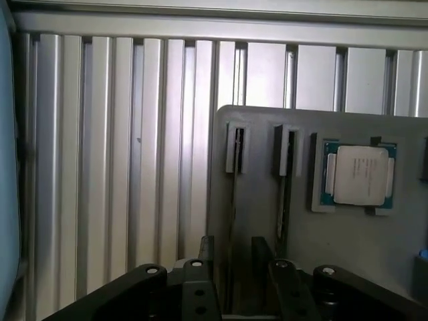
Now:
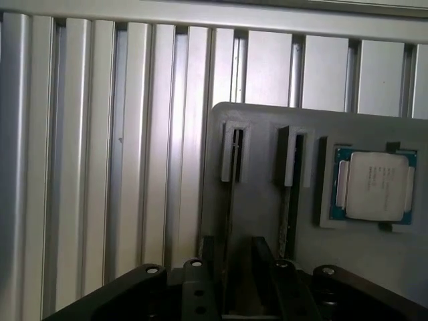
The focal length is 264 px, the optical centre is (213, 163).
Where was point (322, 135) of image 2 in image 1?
[313, 132]
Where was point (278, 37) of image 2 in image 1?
[274, 47]
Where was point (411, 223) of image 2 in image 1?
[392, 207]
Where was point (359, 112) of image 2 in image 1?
[346, 110]
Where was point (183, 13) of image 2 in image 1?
[191, 28]
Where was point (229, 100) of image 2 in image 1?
[232, 103]
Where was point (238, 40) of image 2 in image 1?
[239, 51]
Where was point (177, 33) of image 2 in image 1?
[186, 47]
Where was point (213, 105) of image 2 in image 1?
[218, 108]
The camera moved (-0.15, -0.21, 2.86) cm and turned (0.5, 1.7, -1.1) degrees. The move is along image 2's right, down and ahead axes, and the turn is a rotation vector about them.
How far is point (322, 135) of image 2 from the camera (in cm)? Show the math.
In image 1: (313, 132)
Lens distortion: small
With the camera's turn undone = (313, 132) rotated by (-0.5, -1.7, 1.1) degrees = (305, 136)
Parallax in x = 305 − 322 = -17 px
Pixels from centre = 305 − 213 = 92 px
Depth = (focal length × move right − pixels from centre × move ahead) / parallax = (264 × (-0.15) − 92 × 2.86) / (-17) = (-39.6 − 263.12) / (-17) = -302.72 / (-17) = 17.8 cm
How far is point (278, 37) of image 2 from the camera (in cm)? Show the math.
In image 1: (274, 47)
Lens distortion: small
With the camera's turn undone = (274, 47) rotated by (-0.5, -1.7, 1.1) degrees = (268, 52)
Parallax in y = 52 − 37 = 15 px
Pixels from centre = 52 − 163 = -111 px
Depth = (focal length × move down − pixels from centre × move ahead) / parallax = (264 × (-0.21) − (-111) × 2.86) / 15 = (-55.44 − (-317.46)) / 15 = 262.02 / 15 = 17.5 cm
